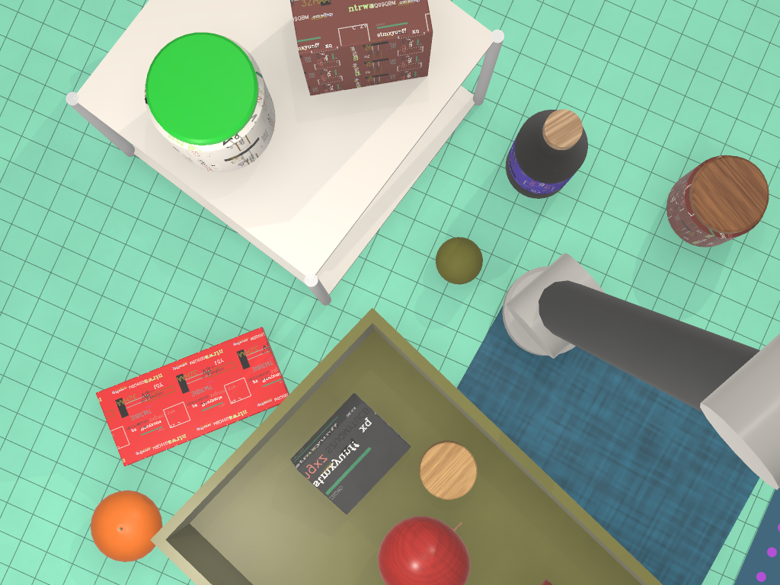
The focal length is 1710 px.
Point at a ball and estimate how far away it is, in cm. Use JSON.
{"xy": [458, 260], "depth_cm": 152.4}
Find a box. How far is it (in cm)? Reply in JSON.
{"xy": [350, 453], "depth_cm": 150.9}
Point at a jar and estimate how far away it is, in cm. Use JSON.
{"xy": [717, 201], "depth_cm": 144.6}
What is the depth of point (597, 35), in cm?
157.9
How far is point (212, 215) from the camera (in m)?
1.57
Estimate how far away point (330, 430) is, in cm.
150.8
